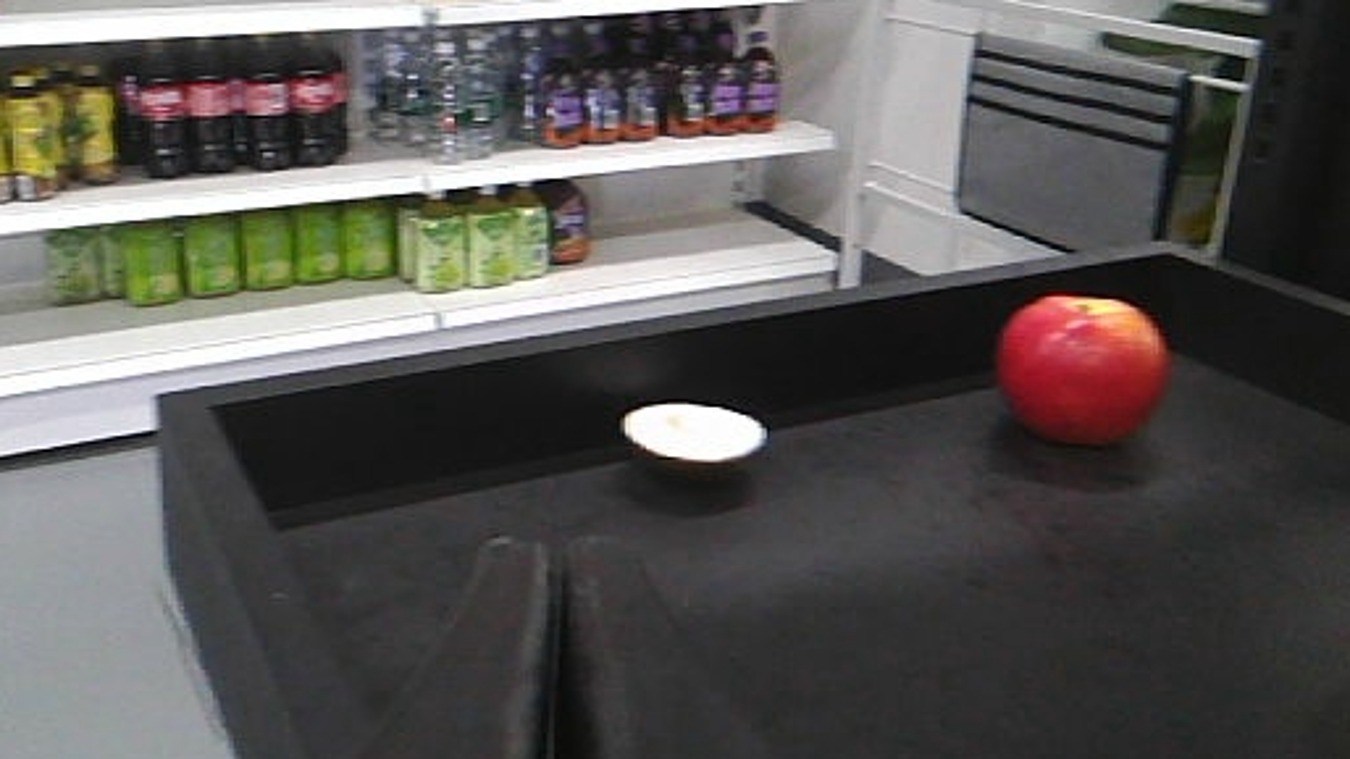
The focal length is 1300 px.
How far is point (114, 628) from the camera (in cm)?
177.2
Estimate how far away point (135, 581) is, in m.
1.882
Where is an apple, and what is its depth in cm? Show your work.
Location: (1078, 361)
Edges: (1076, 441), (1088, 297)
Size in pixels = √((1088 - 1076)² + (441 - 297)²) = 144 px
Physical size ≈ 8.8 cm
Depth = focal length × physical size / size in pixels = 1300 × 8.8 / 144 = 79.4 cm
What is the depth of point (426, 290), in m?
2.521
